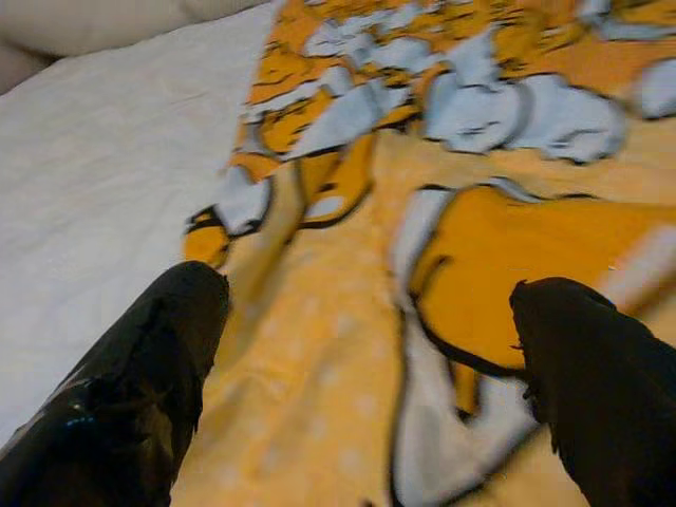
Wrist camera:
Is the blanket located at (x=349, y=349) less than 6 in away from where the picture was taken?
No.

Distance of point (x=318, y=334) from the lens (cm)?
25.4

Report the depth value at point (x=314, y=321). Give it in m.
0.260

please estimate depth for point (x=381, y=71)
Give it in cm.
50.8

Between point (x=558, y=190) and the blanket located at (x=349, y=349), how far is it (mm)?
184

